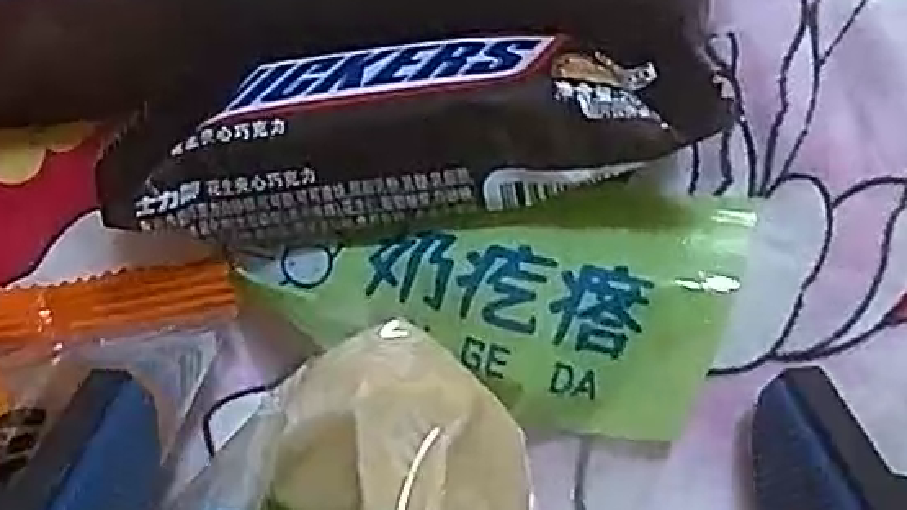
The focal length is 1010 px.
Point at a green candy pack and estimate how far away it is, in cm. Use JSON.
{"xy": [585, 306], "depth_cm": 12.1}
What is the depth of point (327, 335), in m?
0.127
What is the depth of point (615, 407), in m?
0.117
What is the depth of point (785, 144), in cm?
13.5
